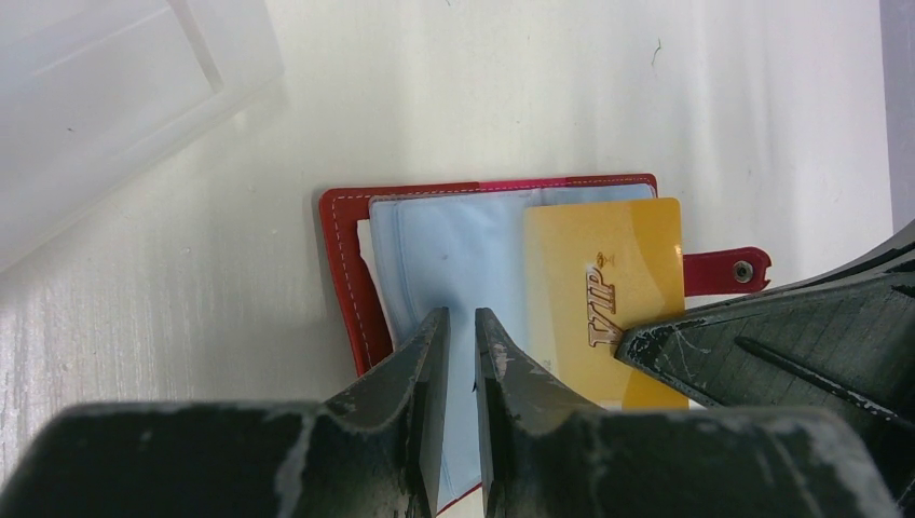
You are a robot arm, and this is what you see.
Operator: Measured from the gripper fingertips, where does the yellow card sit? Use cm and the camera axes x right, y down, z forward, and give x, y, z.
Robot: 5.1, -2.3, 2.0
